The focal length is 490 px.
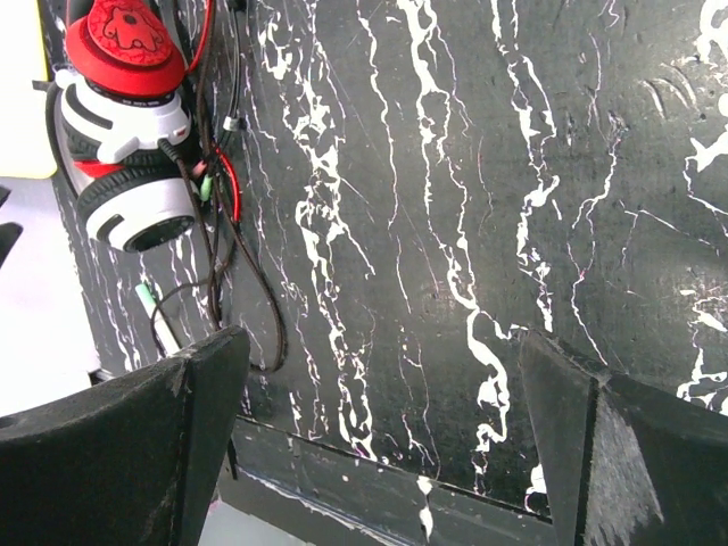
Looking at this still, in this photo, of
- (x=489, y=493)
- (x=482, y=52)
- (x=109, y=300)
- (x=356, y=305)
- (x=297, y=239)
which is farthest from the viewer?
(x=109, y=300)

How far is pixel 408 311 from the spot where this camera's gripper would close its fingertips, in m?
0.19

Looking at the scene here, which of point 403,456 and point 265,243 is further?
point 265,243

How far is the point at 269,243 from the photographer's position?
435 millimetres

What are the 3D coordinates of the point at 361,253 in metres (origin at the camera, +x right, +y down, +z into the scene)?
(-0.001, -0.014, 0.360)

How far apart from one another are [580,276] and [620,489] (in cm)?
19.0

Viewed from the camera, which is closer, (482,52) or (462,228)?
(482,52)

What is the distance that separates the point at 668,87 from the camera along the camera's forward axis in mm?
205

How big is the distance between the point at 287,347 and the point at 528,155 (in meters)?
0.28

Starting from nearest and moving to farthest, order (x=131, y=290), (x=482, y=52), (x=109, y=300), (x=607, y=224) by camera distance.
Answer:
1. (x=607, y=224)
2. (x=482, y=52)
3. (x=131, y=290)
4. (x=109, y=300)

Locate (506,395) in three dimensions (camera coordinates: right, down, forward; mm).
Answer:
(89, 76, 300)

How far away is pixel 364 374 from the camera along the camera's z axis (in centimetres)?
38.7

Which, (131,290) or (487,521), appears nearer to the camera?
(487,521)

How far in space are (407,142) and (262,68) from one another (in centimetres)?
15.4

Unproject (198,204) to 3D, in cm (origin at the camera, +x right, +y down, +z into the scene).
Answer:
(-15.1, -6.3, 46.9)

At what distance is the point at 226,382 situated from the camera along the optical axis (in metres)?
0.13

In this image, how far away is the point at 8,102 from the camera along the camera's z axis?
0.64 metres

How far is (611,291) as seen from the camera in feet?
0.79

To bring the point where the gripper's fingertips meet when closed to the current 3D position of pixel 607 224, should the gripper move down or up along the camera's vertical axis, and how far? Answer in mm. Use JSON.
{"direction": "up", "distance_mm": 43}

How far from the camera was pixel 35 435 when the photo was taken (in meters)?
0.07

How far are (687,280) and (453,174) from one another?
0.14m

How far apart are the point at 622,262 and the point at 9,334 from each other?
850mm

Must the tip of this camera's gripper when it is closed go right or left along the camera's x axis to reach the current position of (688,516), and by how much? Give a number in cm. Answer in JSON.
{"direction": "right", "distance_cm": 3.6}

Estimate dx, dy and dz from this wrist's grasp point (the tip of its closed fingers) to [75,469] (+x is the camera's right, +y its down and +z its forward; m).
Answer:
(-0.047, 0.009, -0.076)

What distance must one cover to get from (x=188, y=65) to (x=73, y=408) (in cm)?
43.4

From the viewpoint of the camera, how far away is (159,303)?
60.9 centimetres

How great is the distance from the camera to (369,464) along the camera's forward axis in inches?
16.28
